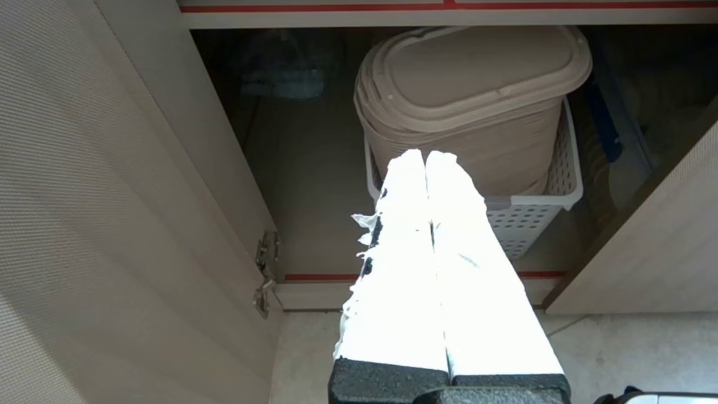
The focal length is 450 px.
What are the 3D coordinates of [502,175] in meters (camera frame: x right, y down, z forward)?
(0.181, -0.033, 0.550)

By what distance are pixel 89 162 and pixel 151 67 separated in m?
0.10

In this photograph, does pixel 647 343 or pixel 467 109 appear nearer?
pixel 467 109

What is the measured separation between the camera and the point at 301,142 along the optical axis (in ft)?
2.79

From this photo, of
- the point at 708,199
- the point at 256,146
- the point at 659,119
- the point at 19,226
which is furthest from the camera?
the point at 256,146

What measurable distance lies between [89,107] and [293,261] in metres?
0.48

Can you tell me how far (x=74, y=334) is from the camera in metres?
0.25

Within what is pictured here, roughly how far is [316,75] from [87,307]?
2.373ft

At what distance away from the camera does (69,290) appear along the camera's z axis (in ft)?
0.82

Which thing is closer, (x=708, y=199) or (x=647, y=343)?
(x=708, y=199)

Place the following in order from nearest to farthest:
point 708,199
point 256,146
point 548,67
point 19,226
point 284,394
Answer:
point 19,226 < point 708,199 < point 548,67 < point 284,394 < point 256,146

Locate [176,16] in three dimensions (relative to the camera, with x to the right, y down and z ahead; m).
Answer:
(-0.148, -0.152, 0.371)

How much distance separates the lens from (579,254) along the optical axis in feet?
2.23

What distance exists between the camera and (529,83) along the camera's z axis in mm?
438

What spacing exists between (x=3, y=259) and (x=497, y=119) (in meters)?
0.41

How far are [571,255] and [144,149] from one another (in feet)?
2.02

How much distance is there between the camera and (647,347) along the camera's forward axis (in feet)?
2.24

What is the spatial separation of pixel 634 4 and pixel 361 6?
23.2 centimetres

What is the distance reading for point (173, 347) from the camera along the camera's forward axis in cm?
36.3

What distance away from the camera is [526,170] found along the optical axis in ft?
1.81

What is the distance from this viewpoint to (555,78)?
1.440ft

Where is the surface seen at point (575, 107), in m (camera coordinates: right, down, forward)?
(0.320, -0.139, 0.636)

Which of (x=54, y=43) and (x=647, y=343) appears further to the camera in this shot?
(x=647, y=343)
